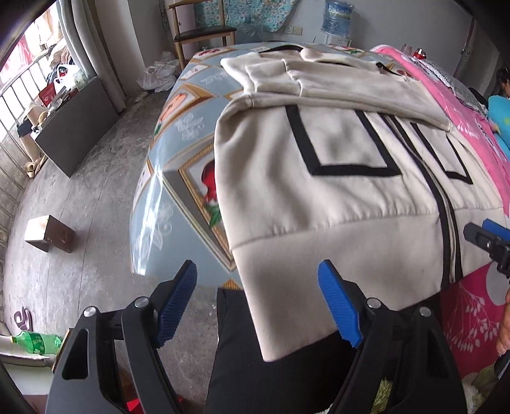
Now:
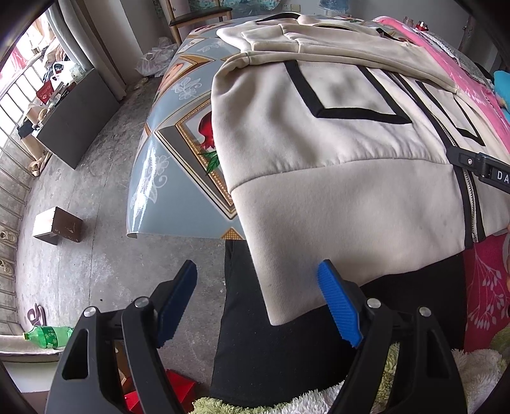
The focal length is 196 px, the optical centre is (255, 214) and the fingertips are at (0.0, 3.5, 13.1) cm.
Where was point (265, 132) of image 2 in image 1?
[264, 190]
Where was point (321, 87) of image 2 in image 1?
[319, 138]
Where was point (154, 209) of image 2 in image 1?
[159, 255]
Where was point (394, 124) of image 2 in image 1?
[385, 177]
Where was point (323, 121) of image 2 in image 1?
[318, 180]
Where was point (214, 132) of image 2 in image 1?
[217, 188]
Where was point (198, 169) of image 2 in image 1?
[201, 222]
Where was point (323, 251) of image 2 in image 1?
[308, 303]
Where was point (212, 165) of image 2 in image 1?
[214, 219]
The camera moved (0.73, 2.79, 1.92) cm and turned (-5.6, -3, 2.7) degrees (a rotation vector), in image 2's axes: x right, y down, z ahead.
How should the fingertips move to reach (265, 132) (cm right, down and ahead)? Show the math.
Same point in image 1: (264, 190)
Lens distortion: too large to triangulate
Depth ≈ 14.0 cm
Right of the camera ≈ 0.8 cm
Down from the camera ≈ -6.3 cm
Offset = (right, down, depth) - fingertips = (0.8, -6.3, 14.0) - (0.0, 3.5, 13.1) = (0.8, -9.8, 0.9) cm
Is that point where the fingertips would close? no
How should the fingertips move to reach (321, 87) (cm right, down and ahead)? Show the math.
Same point in image 1: (319, 138)
Lens distortion: too large to triangulate
Depth ≈ 16.6 cm
Right of the camera ≈ 7.0 cm
Down from the camera ≈ -13.4 cm
Offset = (right, down, depth) - fingertips = (7.0, -13.4, 16.6) - (0.0, 3.5, 13.1) = (7.0, -16.9, 3.5) cm
Is that point where the fingertips would close? no
